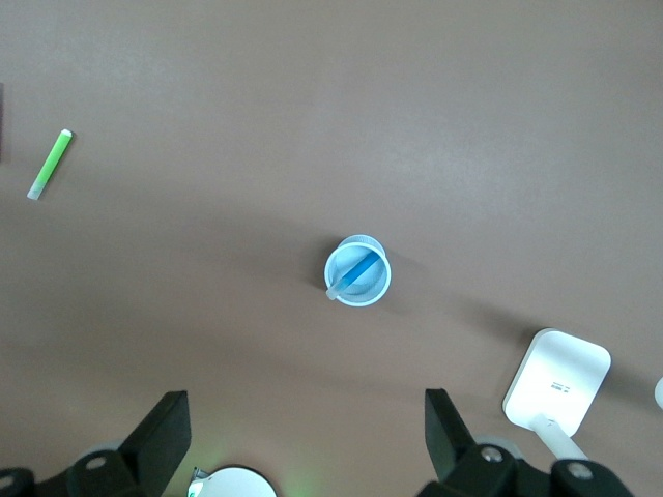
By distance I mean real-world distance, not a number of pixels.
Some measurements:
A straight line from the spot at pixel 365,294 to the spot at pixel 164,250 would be 35 centimeters long.
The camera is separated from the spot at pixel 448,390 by 66 centimeters.
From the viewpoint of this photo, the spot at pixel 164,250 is 67 centimeters away.
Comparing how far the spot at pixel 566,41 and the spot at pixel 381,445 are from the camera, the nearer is the spot at pixel 566,41.
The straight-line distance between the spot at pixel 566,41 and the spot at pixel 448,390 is 56 centimeters.
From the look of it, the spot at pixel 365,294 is 58 centimeters from the camera.
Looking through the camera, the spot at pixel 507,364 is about 65 centimeters away.
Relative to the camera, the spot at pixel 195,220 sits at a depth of 65 centimeters.
